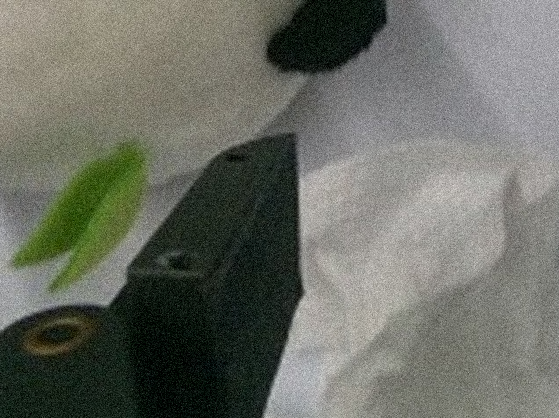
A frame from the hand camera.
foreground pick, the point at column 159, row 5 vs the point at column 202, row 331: the point at column 202, row 331
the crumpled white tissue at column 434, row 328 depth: 171 millimeters
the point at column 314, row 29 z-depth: 173 millimeters
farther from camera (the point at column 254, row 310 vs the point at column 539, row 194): the point at column 539, row 194
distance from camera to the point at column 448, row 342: 172 millimeters
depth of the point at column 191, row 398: 75 millimeters
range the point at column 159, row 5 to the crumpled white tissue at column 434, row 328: 91 millimeters
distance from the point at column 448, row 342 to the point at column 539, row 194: 41 millimeters
